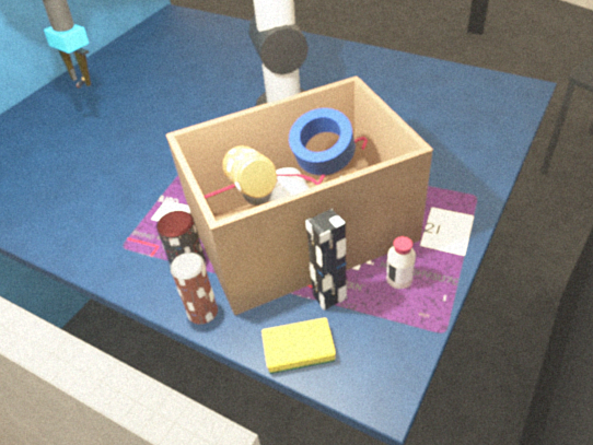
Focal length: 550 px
- the jar seen at [250, 172] z distance from camera: 875 mm
- the point at [341, 88] camera depth: 1051 mm
- which farther the point at [288, 115] vs the can seen at [194, 288]: the point at [288, 115]
- nearest to cam (the bottle seen at [400, 264]|the point at [285, 157]): the bottle seen at [400, 264]
- camera depth of the point at [392, 244]: 1015 mm
- the point at [437, 223] camera depth: 1074 mm
